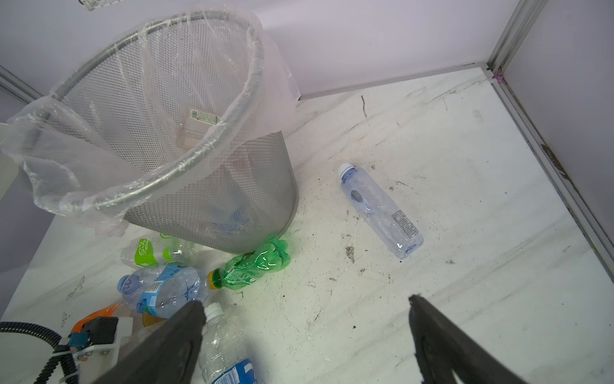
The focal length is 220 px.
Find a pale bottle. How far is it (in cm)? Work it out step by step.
Location: (381, 210)
Edge pixels: (341, 165), (413, 251)
Size in pixels = √((413 - 341)² + (251 - 165)²) = 112 px
True size ≈ 18.3 cm
Depth = focal length × true size / size in pixels = 220 × 18.3 / 112 = 35.9 cm
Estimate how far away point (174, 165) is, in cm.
16.3
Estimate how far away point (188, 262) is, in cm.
41.5
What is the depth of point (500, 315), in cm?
30.3
